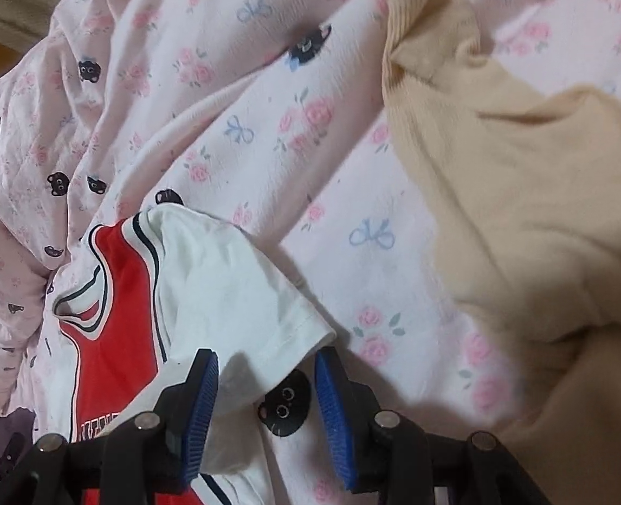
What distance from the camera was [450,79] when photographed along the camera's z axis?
4.64 inches

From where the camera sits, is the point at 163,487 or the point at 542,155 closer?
the point at 163,487

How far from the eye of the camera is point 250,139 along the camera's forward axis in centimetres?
15.9

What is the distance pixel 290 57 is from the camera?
0.147 meters

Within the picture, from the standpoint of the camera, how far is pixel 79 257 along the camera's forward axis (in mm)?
277

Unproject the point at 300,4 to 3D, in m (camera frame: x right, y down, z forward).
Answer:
(0.000, -0.122, 0.132)

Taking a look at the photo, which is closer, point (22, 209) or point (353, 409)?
point (353, 409)

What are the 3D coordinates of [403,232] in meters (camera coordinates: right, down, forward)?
(0.035, -0.008, 0.123)

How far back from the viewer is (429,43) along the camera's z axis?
11.7cm

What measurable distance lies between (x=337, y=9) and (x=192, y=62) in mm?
87

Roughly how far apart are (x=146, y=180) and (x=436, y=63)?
185 mm

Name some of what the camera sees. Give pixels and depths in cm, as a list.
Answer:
- beige garment (544, 177): 8.3 cm

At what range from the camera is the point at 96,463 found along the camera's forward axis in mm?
57

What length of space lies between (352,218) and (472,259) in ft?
0.183

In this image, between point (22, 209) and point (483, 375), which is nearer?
point (483, 375)

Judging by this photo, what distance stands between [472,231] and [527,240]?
20 mm

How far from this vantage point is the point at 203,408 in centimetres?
8.8

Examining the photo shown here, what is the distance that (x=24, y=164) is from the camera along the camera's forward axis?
10.30 inches
